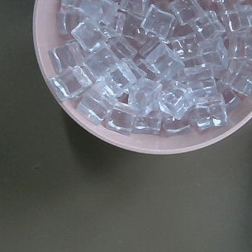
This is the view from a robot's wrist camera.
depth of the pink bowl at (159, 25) 0.34 m from the camera.
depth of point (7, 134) 0.40 m from the camera.
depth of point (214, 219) 0.39 m from the camera.
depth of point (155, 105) 0.33 m from the camera.
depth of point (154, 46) 0.34 m from the camera.
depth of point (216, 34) 0.34 m from the camera.
